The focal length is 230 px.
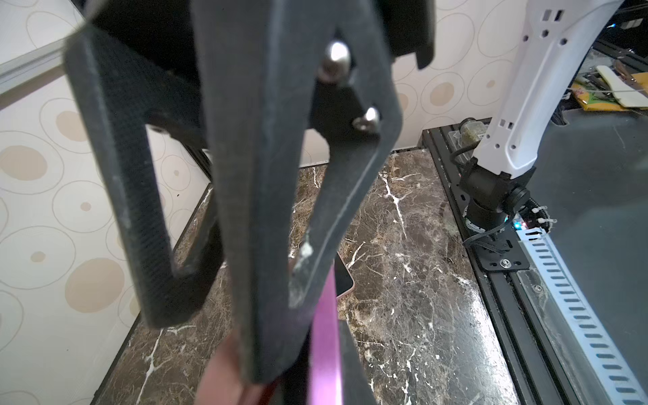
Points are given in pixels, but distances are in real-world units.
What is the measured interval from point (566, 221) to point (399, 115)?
531 mm

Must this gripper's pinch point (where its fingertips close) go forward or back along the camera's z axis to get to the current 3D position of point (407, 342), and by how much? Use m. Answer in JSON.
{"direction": "forward", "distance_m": 0.264}

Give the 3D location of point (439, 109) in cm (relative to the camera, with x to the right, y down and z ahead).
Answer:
(32.3, -23.7, 61.8)

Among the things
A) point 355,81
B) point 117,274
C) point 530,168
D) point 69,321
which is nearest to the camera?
point 355,81

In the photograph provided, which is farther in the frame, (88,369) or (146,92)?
(88,369)

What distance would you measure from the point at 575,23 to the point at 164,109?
1.129ft

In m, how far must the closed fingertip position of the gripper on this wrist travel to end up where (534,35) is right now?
0.34

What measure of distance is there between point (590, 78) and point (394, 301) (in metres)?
0.76

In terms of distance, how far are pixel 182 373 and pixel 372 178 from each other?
21.17 inches

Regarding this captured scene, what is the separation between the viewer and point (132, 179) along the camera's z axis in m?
0.06

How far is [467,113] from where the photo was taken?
0.62m

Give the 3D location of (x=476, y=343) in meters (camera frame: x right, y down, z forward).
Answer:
(0.229, 0.194, 0.335)

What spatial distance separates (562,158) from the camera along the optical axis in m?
0.48

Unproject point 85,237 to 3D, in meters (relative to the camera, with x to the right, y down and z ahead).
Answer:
(-0.500, 0.069, 0.480)

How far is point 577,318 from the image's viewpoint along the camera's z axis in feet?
1.05

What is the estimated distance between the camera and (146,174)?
0.206ft

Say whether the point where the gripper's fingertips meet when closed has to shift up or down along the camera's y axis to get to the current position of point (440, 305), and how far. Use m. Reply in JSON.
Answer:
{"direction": "down", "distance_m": 0.110}

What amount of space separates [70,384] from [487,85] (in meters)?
1.09

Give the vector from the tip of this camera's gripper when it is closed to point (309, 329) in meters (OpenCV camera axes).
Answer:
(-0.002, -0.018, -0.031)

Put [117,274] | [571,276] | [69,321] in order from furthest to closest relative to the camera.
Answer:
[117,274] > [69,321] > [571,276]

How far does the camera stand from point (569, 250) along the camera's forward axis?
1.223ft

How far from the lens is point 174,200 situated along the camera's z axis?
69.2 cm

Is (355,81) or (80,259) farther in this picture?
(80,259)

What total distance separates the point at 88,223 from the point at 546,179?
0.96 metres

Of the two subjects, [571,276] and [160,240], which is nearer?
[160,240]

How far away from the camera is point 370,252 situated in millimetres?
470

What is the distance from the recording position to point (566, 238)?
385mm
